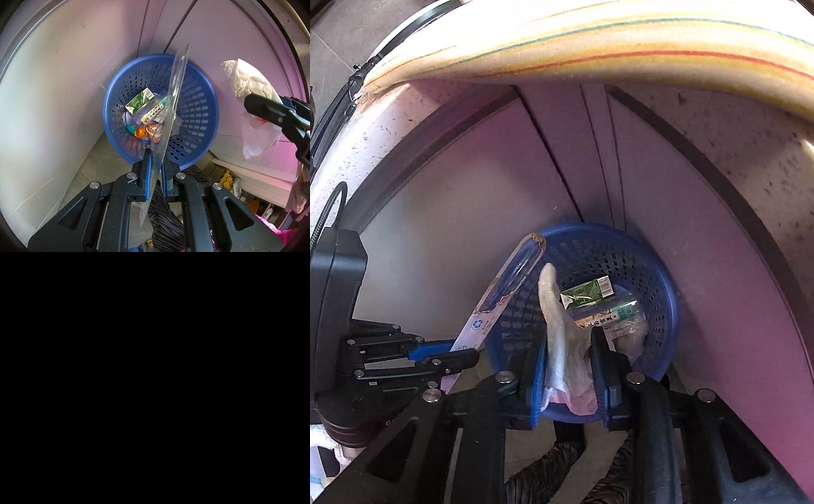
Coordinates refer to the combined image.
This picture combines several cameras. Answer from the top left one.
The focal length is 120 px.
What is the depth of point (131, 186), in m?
0.070
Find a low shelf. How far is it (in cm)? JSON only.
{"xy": [242, 183], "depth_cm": 62.0}
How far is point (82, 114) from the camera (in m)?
0.231
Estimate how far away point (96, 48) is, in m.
0.123
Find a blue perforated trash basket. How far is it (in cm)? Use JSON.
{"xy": [195, 108], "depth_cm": 32.0}
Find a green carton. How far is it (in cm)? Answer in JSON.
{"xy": [139, 100], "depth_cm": 37.0}
